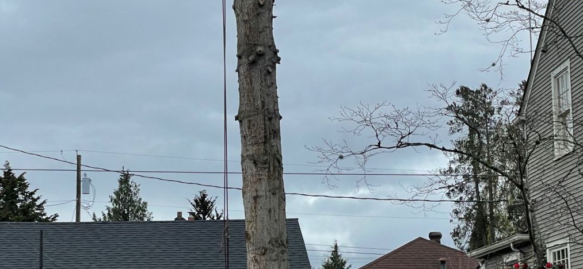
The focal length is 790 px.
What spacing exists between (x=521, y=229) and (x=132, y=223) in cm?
1851

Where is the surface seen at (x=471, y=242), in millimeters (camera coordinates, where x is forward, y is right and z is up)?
(38921, 8879, -5364)

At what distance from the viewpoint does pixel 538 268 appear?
1015 centimetres

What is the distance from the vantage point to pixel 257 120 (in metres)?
4.97

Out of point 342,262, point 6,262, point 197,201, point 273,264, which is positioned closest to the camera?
point 273,264

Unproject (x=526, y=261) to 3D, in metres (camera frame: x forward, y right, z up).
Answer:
(18.48, 5.52, -2.98)

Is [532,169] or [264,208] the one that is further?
[532,169]

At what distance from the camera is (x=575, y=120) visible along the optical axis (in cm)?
1054

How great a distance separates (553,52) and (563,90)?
0.90 metres

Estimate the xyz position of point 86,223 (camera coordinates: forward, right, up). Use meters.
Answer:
(25.15, -6.49, -2.84)

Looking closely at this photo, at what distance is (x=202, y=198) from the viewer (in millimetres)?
42204

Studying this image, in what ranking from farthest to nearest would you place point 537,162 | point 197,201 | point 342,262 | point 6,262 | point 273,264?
point 342,262
point 197,201
point 6,262
point 537,162
point 273,264

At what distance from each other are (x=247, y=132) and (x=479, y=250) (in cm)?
1877

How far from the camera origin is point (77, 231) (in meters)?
24.7

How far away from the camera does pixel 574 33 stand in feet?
50.2

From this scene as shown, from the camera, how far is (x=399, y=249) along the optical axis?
35.2m

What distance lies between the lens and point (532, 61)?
17043 millimetres

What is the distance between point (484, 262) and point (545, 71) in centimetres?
859

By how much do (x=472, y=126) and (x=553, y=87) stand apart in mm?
6232

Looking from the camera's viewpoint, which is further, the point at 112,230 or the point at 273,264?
the point at 112,230

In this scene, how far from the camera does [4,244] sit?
78.0 feet

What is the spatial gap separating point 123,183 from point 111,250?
3127 cm
